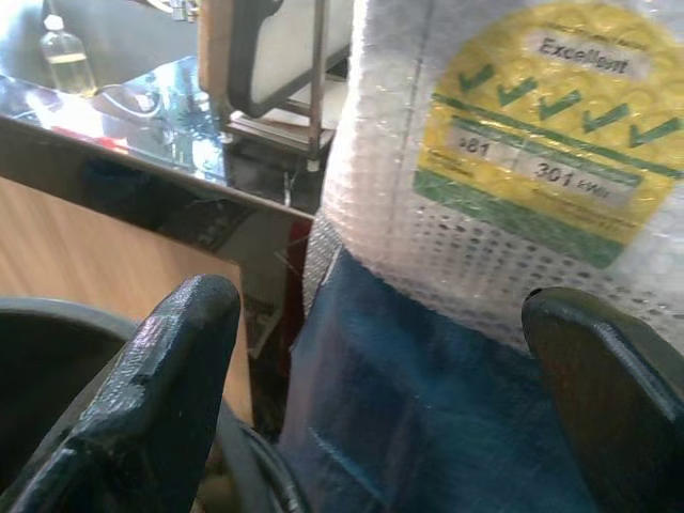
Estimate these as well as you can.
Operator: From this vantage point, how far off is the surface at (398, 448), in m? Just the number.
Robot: 0.335
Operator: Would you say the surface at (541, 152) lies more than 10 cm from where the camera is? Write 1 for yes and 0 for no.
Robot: 1
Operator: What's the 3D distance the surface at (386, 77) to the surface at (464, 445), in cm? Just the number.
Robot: 25.0
